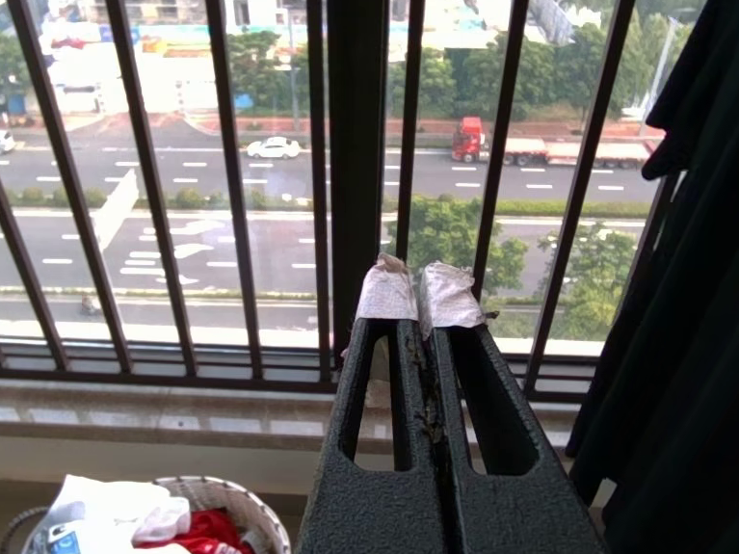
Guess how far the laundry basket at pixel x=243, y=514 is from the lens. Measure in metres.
0.930 metres.
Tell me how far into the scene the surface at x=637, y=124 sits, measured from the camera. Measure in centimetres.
87.5 centimetres.
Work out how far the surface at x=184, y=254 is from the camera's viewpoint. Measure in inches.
41.4 inches.
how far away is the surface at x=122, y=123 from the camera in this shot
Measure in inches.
35.6 inches.
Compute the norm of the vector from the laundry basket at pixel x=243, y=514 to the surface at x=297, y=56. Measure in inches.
26.2 inches.
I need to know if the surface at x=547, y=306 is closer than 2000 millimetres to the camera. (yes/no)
Yes.
